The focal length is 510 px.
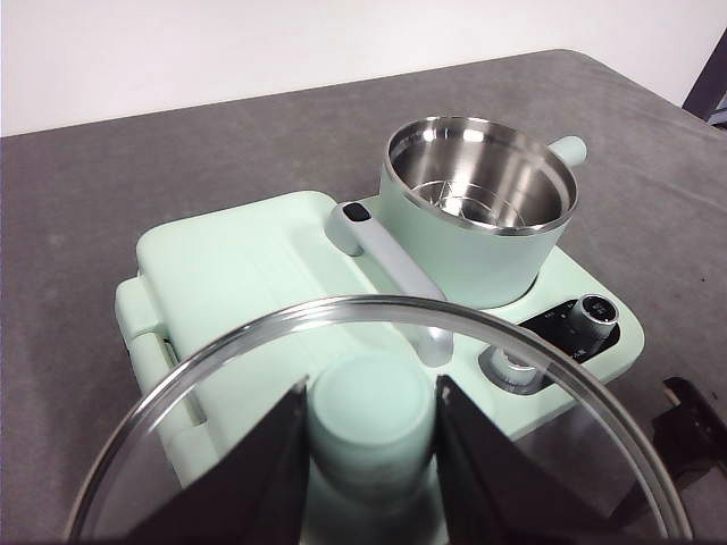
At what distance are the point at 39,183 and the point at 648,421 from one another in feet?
2.052

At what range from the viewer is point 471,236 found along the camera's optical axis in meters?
0.368

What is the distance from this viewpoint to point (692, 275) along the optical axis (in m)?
0.581

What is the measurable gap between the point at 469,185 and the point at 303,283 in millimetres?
206

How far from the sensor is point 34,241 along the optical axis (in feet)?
1.579

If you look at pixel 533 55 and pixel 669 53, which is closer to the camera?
pixel 533 55

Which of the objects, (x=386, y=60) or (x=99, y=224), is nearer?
(x=99, y=224)

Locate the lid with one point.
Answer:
(227, 375)

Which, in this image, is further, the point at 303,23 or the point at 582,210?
the point at 303,23

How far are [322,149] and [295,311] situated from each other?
0.493m

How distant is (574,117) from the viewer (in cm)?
81.8

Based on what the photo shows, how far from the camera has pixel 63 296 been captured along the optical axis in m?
0.441

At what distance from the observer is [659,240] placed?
61.8 cm

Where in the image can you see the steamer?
[477, 220]

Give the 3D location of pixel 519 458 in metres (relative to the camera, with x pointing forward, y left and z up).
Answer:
(0.085, -0.024, -0.030)

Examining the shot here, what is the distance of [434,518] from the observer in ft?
0.388

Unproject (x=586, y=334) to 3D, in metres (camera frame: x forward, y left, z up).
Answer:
(0.410, -0.170, -0.049)

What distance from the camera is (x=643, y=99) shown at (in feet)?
2.956

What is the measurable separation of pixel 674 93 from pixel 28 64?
1487 millimetres
